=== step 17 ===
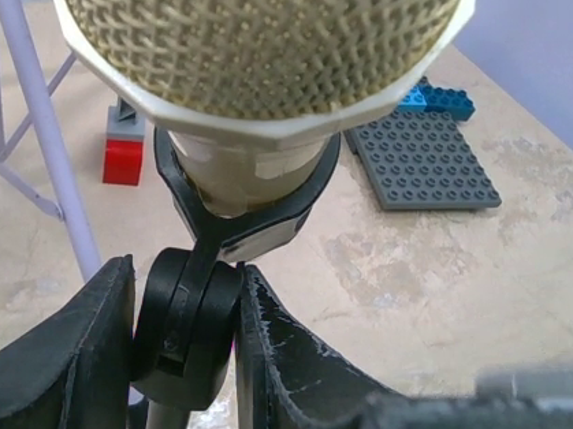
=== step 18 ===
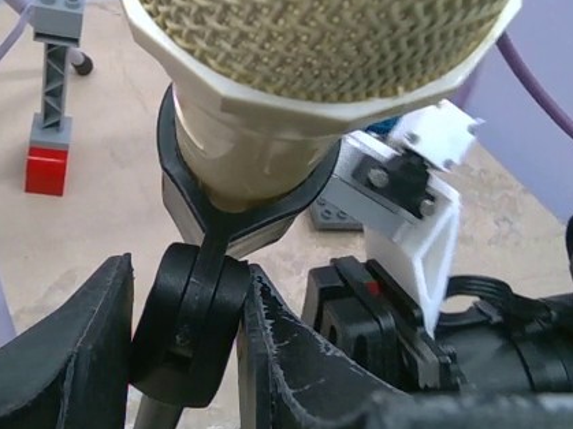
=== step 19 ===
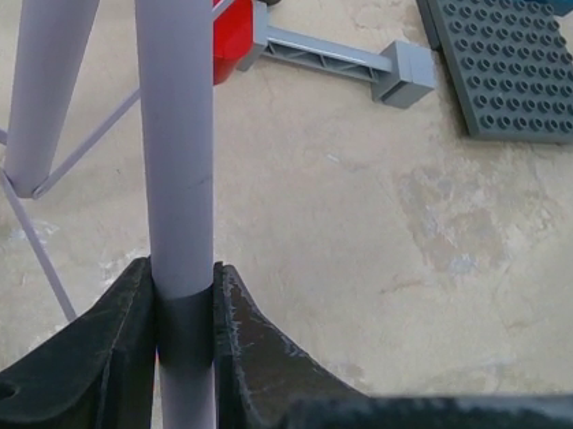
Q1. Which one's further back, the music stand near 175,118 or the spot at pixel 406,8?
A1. the spot at pixel 406,8

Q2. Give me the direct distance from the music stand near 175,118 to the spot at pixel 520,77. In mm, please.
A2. 423 mm

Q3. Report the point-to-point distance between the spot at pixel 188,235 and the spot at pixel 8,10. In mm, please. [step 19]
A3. 268 mm

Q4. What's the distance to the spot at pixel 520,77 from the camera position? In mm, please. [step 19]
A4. 466 mm

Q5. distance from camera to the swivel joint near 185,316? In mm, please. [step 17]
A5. 114 mm

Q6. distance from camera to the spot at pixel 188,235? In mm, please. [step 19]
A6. 116 mm

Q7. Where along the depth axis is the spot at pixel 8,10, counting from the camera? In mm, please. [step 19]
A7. 311 mm

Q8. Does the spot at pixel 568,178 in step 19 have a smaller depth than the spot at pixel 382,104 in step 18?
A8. no

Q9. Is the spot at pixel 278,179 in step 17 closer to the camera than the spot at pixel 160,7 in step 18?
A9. no

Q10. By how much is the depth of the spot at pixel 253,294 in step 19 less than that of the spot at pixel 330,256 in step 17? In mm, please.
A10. 197 mm

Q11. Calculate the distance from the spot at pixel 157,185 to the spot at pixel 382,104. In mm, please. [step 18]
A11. 465 mm

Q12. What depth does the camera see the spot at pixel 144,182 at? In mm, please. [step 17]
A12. 509 mm

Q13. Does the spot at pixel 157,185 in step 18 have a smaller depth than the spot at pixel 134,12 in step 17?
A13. no

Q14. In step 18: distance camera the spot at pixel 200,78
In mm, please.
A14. 71 mm

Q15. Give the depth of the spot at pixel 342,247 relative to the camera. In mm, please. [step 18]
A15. 555 mm

